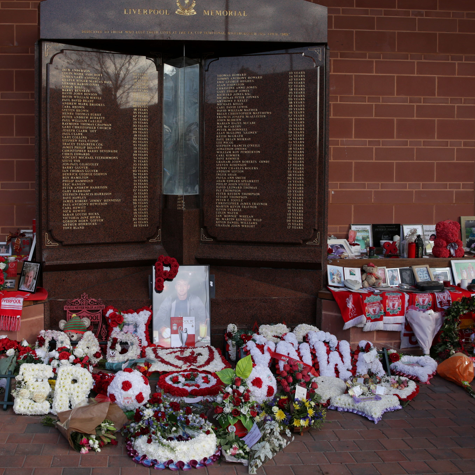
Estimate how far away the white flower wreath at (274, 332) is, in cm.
472.7
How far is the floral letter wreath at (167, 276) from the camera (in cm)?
499.2
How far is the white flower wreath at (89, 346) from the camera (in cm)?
452.7
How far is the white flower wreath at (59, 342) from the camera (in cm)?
454.3
